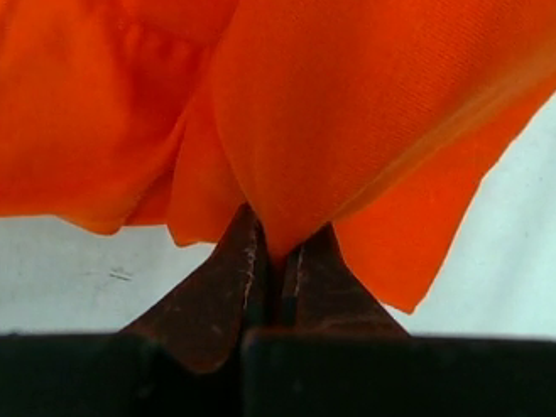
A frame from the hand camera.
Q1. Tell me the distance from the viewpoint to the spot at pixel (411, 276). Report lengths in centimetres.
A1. 19.3 centimetres

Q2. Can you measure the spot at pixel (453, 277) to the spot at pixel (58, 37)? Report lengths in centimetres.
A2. 15.7 centimetres

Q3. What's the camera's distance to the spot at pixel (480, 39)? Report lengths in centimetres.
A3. 11.3 centimetres

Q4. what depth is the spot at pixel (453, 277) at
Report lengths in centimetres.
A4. 24.0 centimetres

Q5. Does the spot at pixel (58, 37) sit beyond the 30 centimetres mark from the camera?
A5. nope

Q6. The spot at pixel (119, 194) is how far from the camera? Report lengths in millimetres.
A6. 178 millimetres

